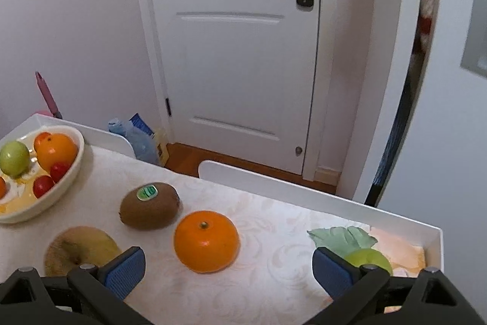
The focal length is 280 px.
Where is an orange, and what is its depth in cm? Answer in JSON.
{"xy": [205, 240], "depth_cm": 22.9}
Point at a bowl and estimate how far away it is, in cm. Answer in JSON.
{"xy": [41, 200], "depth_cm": 27.9}
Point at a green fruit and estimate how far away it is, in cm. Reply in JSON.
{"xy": [13, 157], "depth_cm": 32.9}
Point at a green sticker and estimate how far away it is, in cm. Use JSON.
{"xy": [148, 192], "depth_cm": 27.5}
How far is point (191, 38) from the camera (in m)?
1.13
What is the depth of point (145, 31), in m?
1.17
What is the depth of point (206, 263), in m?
0.23
